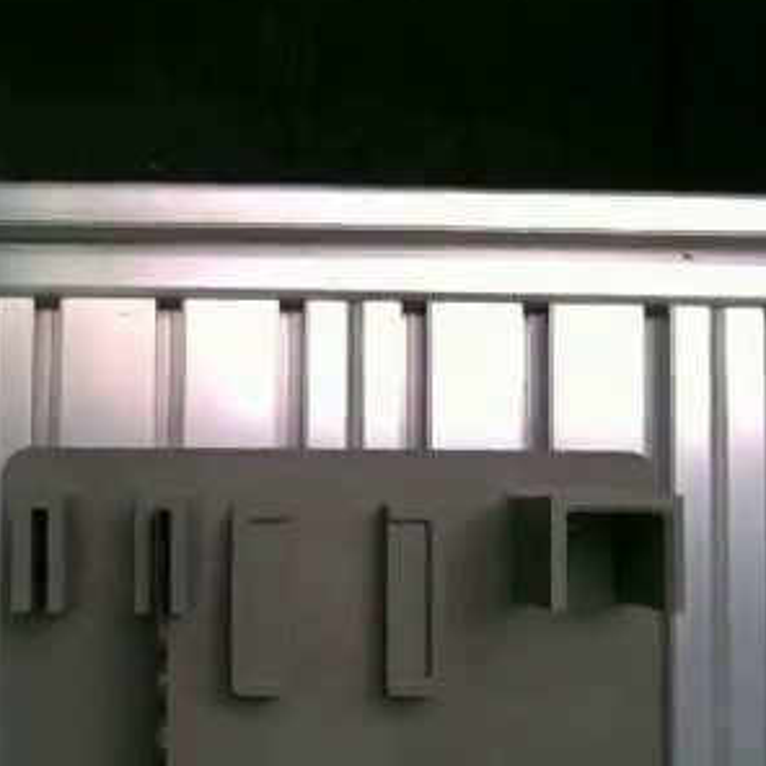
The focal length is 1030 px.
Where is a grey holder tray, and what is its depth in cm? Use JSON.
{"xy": [407, 650], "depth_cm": 31.3}
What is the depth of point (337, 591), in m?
0.323
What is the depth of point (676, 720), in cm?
33.0
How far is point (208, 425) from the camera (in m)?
0.331
